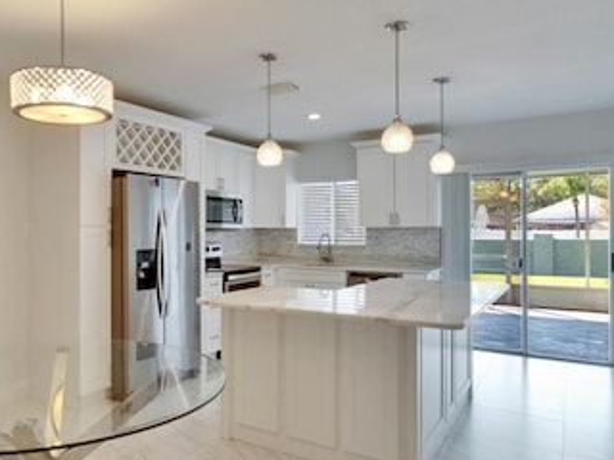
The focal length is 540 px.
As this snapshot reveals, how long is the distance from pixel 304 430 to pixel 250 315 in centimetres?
70

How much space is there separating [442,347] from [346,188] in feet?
11.0

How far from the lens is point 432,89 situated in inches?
170

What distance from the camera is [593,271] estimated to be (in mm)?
5423

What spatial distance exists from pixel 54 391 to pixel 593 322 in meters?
5.06

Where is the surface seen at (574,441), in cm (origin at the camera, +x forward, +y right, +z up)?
(338, 153, -125)

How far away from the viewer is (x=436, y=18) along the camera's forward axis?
2.93 metres

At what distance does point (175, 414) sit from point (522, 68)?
3.31 m

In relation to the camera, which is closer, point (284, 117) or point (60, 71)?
point (60, 71)

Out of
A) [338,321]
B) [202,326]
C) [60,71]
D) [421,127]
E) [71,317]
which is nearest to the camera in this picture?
[60,71]

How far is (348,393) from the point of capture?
2851 mm

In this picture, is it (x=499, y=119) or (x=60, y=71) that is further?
(x=499, y=119)

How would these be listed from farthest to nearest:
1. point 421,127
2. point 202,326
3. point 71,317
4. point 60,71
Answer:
point 421,127 → point 202,326 → point 71,317 → point 60,71

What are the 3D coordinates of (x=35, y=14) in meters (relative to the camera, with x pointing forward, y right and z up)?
(2.55, -1.37, 1.09)

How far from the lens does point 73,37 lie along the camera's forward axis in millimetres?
2871

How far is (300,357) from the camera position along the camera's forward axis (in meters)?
2.97

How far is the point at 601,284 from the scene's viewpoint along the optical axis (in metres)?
5.40

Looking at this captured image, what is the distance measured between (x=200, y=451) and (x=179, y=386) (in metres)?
1.16

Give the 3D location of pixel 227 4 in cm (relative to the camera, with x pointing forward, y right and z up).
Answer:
(260, -40, 109)

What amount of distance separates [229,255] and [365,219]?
5.47 ft

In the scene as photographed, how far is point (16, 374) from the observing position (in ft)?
7.04

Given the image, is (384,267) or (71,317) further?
(384,267)

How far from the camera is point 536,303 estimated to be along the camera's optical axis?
561 centimetres
